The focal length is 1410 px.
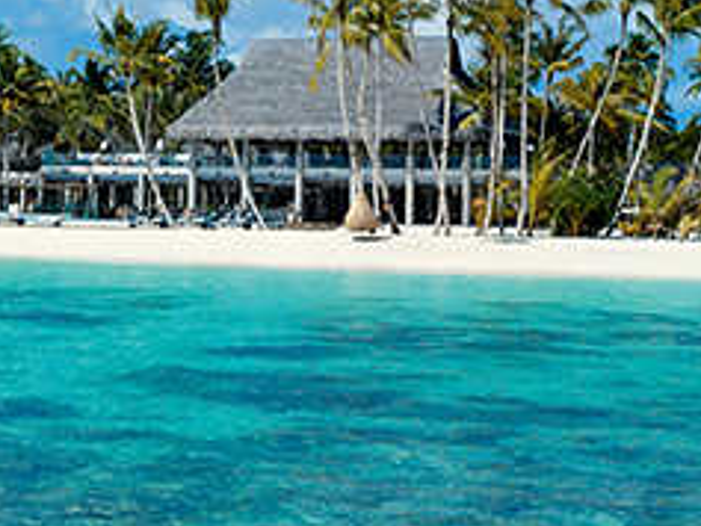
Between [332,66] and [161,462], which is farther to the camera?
[332,66]

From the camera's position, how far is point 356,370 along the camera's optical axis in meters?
16.3

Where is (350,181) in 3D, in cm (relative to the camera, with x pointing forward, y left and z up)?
(5508, 6, 316)

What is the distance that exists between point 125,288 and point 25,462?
17410mm

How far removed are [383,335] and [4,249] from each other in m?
21.1

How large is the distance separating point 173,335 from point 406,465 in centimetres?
930

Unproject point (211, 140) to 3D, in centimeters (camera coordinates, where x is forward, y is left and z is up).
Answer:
(5740, 569, 501)

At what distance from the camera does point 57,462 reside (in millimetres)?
10811

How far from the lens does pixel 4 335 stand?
19.4 metres

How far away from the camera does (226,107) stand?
187 ft

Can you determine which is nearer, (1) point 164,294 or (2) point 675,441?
(2) point 675,441

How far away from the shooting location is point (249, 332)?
20.3 metres

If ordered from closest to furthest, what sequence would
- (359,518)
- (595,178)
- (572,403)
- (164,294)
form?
(359,518), (572,403), (164,294), (595,178)

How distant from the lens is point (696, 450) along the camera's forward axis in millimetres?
12062

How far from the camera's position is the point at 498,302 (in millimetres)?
25646

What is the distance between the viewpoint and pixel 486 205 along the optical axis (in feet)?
160

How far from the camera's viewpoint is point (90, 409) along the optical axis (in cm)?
1334

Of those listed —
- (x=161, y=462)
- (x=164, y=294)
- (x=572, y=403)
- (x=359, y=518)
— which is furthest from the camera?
(x=164, y=294)

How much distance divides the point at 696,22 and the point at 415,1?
8909 millimetres

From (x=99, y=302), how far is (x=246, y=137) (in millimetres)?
31415

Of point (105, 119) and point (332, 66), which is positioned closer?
point (332, 66)

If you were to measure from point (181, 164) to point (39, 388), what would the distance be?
45701 mm

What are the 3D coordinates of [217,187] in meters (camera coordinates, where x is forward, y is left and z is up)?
(61.64, 5.85, 3.29)
